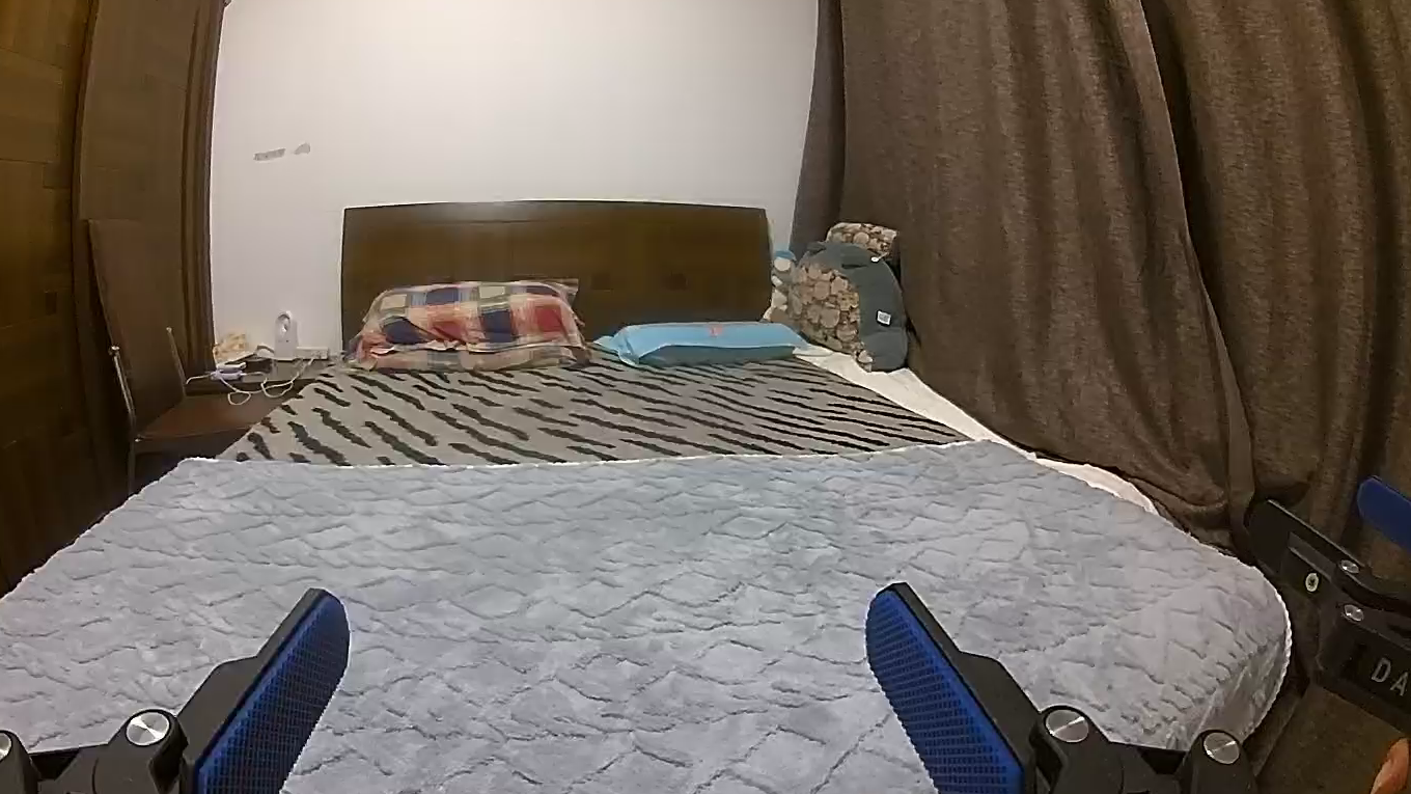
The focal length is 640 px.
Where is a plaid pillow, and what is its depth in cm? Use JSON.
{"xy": [468, 325], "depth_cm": 171.6}
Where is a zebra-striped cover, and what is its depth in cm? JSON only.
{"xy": [588, 414], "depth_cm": 129.1}
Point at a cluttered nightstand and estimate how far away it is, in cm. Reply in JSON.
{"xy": [246, 378], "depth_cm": 173.3}
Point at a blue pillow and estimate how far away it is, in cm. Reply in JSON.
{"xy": [697, 345], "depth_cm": 177.3}
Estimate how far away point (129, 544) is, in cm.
59.6
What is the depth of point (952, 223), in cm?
138.5
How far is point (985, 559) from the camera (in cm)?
63.7
